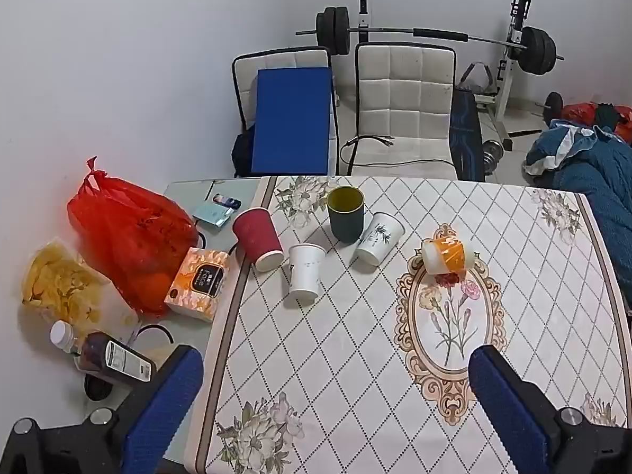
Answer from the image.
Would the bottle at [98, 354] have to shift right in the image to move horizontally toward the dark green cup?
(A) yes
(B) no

A

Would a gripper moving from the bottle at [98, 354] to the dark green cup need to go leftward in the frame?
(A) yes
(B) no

B

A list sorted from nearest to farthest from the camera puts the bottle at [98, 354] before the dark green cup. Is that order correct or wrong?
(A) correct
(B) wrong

A

